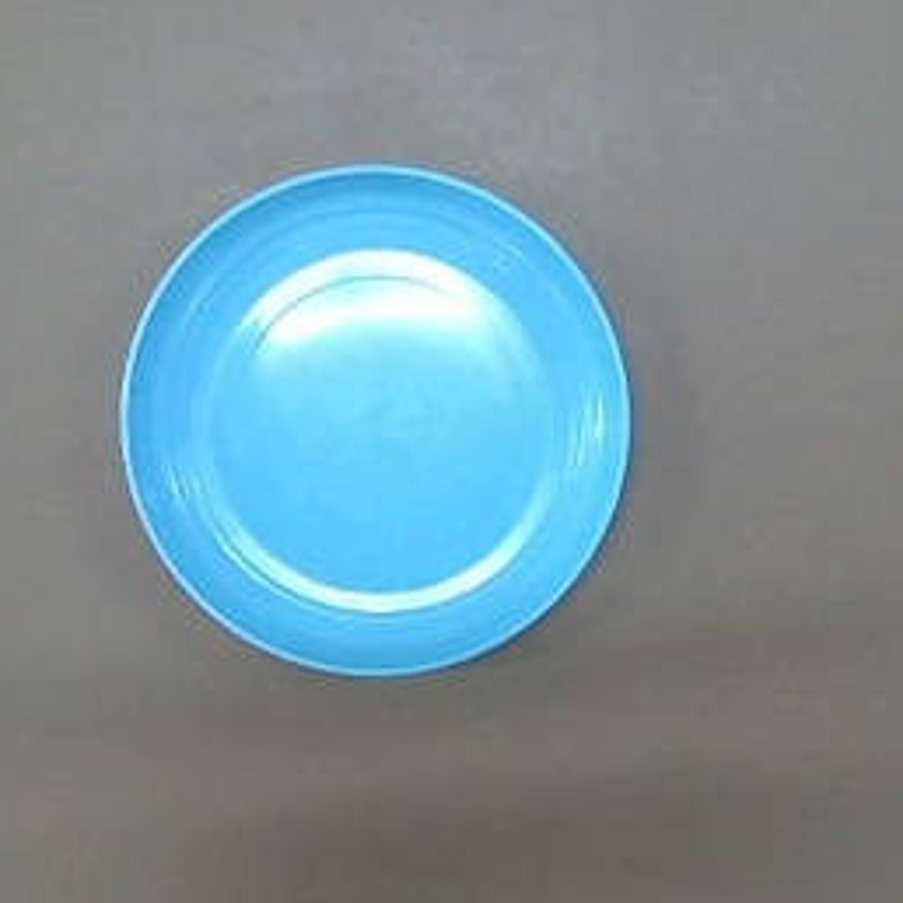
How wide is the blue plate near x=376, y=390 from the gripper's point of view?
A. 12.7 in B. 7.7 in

B. 7.7 in

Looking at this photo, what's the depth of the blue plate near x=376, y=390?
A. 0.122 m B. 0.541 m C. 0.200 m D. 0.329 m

B. 0.541 m

